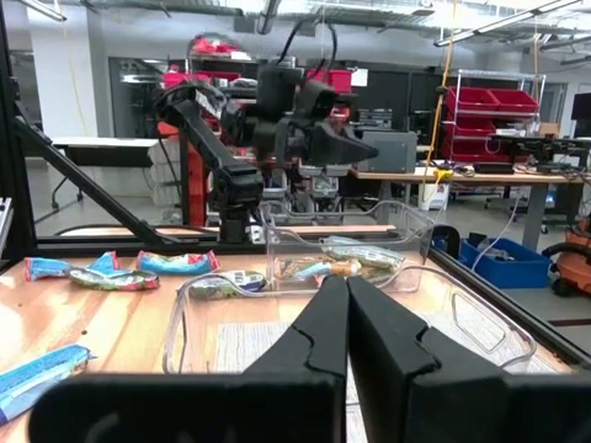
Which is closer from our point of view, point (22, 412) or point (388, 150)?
point (22, 412)

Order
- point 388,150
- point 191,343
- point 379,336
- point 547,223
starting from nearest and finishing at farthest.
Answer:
1. point 379,336
2. point 191,343
3. point 388,150
4. point 547,223

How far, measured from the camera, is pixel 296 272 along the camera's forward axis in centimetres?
59.4

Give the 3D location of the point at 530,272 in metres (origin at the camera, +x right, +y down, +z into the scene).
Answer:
(1.524, 0.332, 2.519)

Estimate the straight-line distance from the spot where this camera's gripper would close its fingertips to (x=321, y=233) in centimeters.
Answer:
71.5

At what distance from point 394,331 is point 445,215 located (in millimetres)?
3909

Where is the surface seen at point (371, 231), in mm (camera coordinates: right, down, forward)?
(160, 22, 831)

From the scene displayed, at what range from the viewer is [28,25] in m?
4.421

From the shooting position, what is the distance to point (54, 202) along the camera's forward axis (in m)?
3.623

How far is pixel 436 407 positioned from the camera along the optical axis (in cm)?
4.9

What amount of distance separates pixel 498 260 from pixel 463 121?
1.546 m

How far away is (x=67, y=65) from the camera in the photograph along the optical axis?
14.922 ft

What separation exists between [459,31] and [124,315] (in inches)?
202.80

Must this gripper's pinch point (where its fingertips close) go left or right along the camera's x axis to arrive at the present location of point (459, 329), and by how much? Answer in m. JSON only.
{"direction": "right", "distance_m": 0.190}

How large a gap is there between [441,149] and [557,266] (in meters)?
1.488

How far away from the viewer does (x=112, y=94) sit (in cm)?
472.4

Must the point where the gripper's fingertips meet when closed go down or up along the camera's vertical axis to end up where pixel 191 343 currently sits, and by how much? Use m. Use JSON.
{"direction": "down", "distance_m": 0.118}

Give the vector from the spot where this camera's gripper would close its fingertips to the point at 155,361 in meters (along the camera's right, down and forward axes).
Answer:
(-0.159, 0.127, 0.308)

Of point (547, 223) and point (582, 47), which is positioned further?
point (582, 47)

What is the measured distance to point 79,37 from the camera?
4.511 meters

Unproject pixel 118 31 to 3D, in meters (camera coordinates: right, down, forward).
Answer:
(-2.016, -2.174, 4.584)

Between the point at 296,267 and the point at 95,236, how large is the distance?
389 millimetres

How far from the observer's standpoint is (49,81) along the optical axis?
4.558 meters

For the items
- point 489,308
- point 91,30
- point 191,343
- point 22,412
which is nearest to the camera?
point 22,412

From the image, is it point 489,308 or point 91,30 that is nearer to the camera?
point 489,308

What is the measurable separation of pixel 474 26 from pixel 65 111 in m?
4.828

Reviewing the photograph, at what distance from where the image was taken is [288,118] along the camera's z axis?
56.4 centimetres
